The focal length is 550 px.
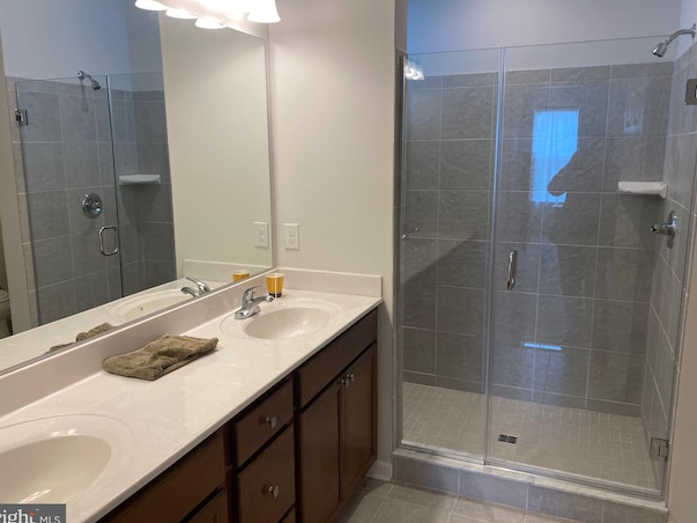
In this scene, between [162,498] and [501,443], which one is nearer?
[162,498]

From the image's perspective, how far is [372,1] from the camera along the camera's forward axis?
2.32 metres

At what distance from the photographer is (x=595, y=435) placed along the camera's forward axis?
284cm

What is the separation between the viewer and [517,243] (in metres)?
3.04

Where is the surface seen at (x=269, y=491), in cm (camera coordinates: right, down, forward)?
(-24, 70, 170)

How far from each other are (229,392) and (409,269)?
144 centimetres

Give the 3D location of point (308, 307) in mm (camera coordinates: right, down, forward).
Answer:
(-178, 200, 2425)

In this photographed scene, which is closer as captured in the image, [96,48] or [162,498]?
[162,498]

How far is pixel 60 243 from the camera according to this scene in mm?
1614

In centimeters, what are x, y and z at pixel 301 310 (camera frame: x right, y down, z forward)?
(-21, 22, 243)

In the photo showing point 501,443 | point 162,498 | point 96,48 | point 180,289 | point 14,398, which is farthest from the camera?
point 501,443

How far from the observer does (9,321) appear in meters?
1.49

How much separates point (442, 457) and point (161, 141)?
187cm

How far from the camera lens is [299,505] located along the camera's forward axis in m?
1.91

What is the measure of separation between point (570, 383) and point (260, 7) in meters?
2.49

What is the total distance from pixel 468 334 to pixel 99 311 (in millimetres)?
2017

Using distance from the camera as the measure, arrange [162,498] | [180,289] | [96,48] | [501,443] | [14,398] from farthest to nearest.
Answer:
[501,443] > [180,289] > [96,48] > [14,398] > [162,498]

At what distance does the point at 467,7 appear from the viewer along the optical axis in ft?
10.8

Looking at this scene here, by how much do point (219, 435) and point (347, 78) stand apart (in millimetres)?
1627

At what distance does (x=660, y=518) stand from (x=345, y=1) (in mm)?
2499

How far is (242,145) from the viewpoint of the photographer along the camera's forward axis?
249 centimetres

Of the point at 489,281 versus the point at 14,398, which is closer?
the point at 14,398

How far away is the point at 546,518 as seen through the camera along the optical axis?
239 centimetres
